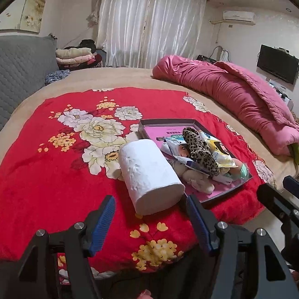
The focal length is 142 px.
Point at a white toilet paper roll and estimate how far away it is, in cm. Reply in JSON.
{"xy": [151, 176], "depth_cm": 21.8}
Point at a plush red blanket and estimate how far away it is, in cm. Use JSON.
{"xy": [38, 172], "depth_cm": 26.1}
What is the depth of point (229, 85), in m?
0.72
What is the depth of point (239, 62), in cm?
191.8
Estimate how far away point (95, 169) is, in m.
0.30
